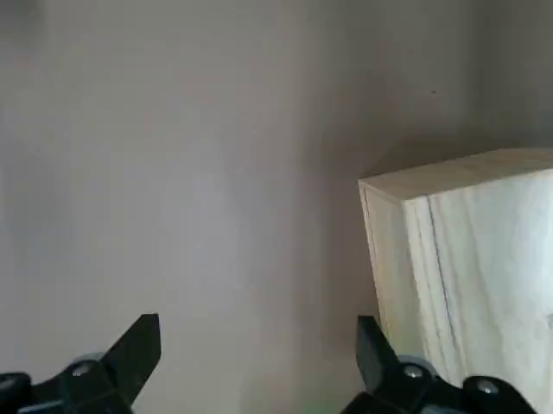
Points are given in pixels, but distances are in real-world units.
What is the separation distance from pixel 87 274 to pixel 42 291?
0.301 feet

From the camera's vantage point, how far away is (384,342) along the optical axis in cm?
11.2

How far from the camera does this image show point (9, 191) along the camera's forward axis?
570 mm

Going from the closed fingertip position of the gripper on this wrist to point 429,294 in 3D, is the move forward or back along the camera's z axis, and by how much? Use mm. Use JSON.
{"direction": "forward", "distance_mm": 237}

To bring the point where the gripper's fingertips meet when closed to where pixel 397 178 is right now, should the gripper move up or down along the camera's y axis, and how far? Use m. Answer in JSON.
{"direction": "up", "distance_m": 0.102}

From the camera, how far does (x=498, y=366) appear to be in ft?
1.37

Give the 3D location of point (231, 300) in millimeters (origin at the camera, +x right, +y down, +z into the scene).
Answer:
(-86, 163, 613)

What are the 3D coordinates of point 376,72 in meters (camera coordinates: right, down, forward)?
(0.159, -0.227, 0.541)

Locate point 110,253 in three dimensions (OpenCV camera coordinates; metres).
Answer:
(-0.299, 0.074, 0.594)

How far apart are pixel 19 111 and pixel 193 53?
30.3 centimetres

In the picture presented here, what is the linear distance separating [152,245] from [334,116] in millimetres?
386

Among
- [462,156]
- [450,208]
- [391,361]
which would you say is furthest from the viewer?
[462,156]

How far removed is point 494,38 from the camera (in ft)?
1.75

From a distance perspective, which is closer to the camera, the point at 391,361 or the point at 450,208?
the point at 391,361

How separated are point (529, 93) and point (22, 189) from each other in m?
0.87

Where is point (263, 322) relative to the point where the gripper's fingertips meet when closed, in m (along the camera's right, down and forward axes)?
(-0.018, 0.155, 0.465)

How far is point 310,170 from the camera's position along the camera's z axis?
57.0 centimetres

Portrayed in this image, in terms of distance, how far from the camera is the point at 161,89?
542 millimetres

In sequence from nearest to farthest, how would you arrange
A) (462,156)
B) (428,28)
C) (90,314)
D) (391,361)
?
(391,361) < (428,28) < (462,156) < (90,314)

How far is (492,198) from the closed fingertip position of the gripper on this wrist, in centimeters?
34.1

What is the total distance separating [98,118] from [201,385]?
1.711 ft

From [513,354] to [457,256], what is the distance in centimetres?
15.4

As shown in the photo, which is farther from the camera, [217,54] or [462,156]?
[462,156]

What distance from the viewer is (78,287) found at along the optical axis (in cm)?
60.5

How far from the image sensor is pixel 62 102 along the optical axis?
1.785ft

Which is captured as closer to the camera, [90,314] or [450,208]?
[450,208]

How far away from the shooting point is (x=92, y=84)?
0.54 meters
